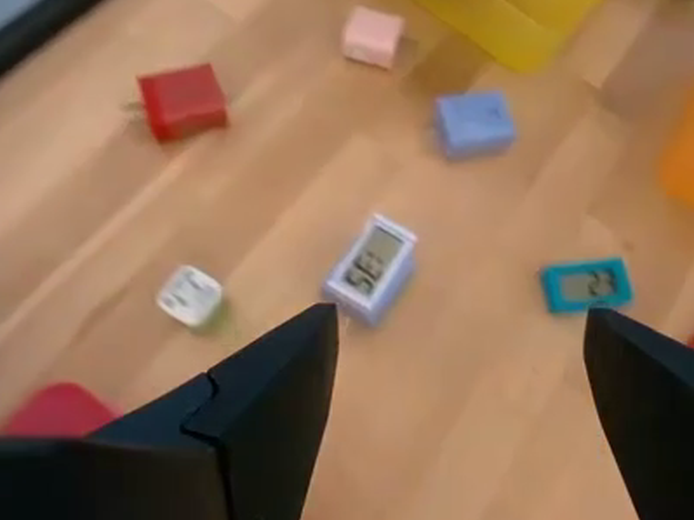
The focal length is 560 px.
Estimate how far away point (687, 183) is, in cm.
45.9
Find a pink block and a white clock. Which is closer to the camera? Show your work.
Pink block: at (373, 28), depth ≈ 46.3 cm
White clock: at (369, 277), depth ≈ 37.3 cm
Comparison: 37.3 < 46.3
Closer: white clock
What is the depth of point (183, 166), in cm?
42.5
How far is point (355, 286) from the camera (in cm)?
37.0
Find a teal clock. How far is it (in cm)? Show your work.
Pixel: (585, 284)
Edges: (544, 291), (629, 280)
Size in pixels = √((629 - 544)² + (291 - 280)²) = 86 px
Actual size ≈ 6.5 cm
Depth = focal length · actual size / size in pixels = 560 · 6.5 / 86 = 42.3 cm
